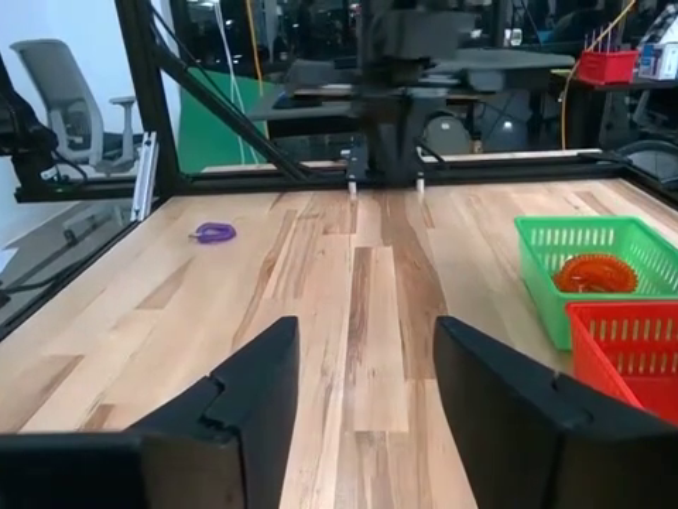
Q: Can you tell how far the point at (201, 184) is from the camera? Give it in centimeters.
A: That's 77 cm.
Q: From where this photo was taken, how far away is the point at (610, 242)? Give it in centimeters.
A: About 45 cm from the camera.
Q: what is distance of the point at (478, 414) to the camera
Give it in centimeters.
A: Its depth is about 8 cm.
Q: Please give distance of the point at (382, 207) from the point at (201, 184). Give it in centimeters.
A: 32 cm or so.
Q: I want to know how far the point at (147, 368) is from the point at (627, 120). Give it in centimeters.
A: Looks like 314 cm.
